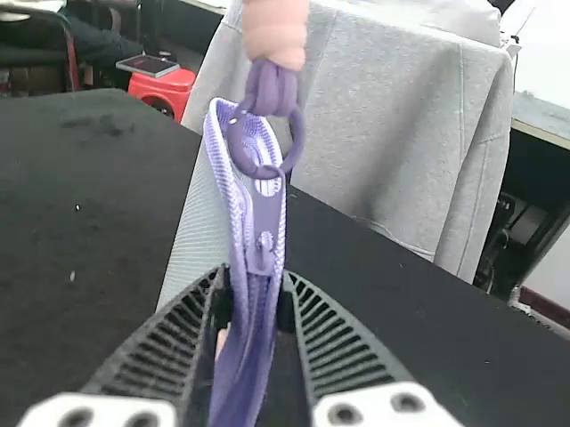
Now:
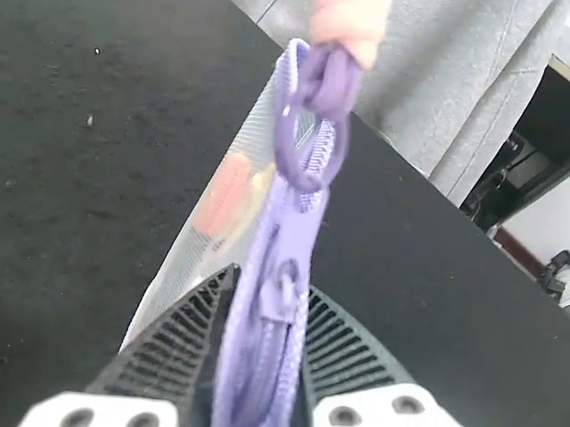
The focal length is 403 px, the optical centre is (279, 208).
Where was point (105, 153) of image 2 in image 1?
[90, 307]
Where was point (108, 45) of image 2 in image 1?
[88, 200]
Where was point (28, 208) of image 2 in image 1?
[9, 386]
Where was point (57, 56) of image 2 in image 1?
[38, 220]
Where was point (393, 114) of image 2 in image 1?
[380, 203]
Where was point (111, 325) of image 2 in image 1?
out of view
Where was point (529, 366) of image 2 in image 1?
out of view
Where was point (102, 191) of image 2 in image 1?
[88, 350]
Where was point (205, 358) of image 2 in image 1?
on the gripper
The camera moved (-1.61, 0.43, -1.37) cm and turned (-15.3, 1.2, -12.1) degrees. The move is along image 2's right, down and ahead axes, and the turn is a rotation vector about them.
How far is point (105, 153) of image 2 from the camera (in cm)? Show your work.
In image 1: (90, 307)
Lens distortion: small
Without the rotation = (90, 307) rotated by (15.3, -1.2, 12.1) degrees = (78, 157)
Disparity in x = 78 - 105 = -27 px
Pixels from centre = 78 - 279 = -201 px
Depth = (focal length × move right - pixels from centre × move ahead) / disparity = (403 × (-1.61) - (-201) × (-1.37)) / (-27) = (-648.83 - 275.37) / (-27) = -924.2 / (-27) = 34.2 cm
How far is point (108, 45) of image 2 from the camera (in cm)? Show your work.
In image 1: (88, 200)
Lens distortion: small
Without the rotation = (88, 200) rotated by (15.3, -1.2, 12.1) degrees = (85, 45)
Disparity in x = 85 - 108 = -23 px
Pixels from centre = 85 - 279 = -194 px
Depth = (focal length × move right - pixels from centre × move ahead) / disparity = (403 × (-1.61) - (-194) × (-1.37)) / (-23) = (-648.83 - 265.78) / (-23) = -914.61 / (-23) = 39.8 cm
